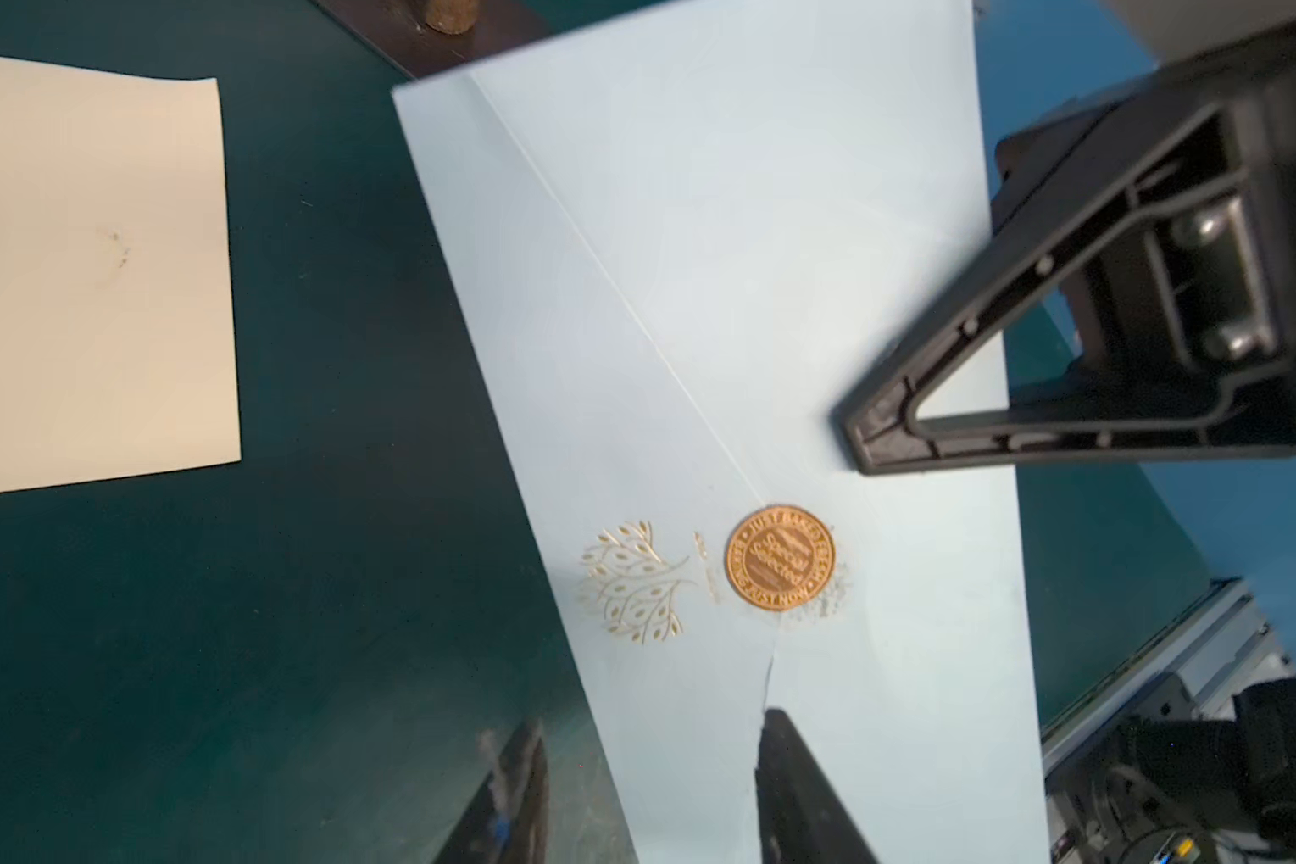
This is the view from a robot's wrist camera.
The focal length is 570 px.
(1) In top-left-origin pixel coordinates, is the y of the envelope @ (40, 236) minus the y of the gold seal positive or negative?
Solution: negative
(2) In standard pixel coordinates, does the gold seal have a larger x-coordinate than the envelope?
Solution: yes
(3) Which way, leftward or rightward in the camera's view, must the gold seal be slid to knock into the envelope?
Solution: leftward
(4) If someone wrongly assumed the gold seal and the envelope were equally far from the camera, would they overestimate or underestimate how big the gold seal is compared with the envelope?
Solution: overestimate
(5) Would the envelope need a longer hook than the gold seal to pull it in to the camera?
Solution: yes
